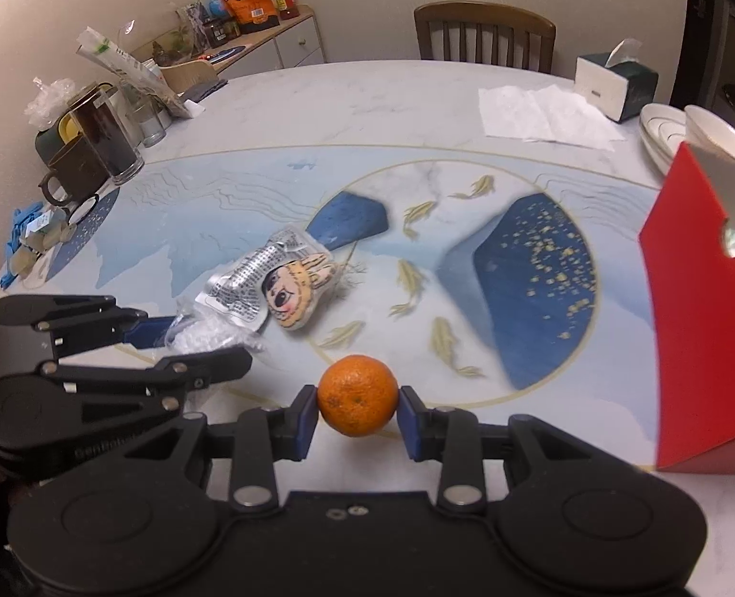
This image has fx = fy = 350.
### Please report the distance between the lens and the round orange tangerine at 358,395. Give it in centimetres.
about 13.2 centimetres

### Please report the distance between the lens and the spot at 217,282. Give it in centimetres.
about 27.6 centimetres

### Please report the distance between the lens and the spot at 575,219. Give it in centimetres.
about 27.7 centimetres

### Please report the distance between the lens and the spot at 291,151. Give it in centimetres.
about 40.0 centimetres

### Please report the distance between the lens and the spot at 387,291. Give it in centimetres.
about 26.2 centimetres

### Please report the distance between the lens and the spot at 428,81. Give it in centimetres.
about 47.1 centimetres

